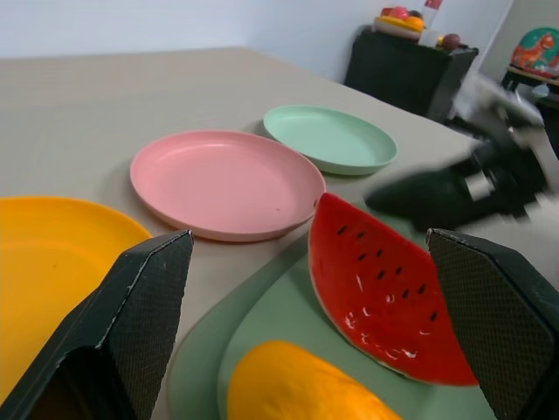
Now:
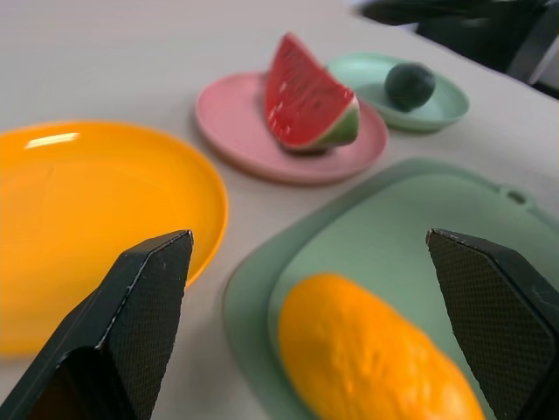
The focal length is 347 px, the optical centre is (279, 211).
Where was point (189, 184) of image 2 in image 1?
hidden
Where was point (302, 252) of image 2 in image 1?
[248, 315]
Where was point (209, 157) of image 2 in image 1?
[145, 223]
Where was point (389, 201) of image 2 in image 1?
hidden
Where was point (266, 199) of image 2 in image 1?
[208, 262]
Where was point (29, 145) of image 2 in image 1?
out of view
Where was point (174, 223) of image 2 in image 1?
hidden
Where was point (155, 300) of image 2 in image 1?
on the gripper
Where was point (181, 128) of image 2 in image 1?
[115, 193]
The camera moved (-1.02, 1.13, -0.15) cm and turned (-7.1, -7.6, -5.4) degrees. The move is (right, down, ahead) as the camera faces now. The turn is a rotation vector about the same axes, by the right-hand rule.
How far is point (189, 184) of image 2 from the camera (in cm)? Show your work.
Match in image 1: hidden, so can't triangulate
Estimated depth: about 26.5 cm
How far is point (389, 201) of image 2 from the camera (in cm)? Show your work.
Match in image 1: hidden, so can't triangulate
Estimated depth: about 29.3 cm
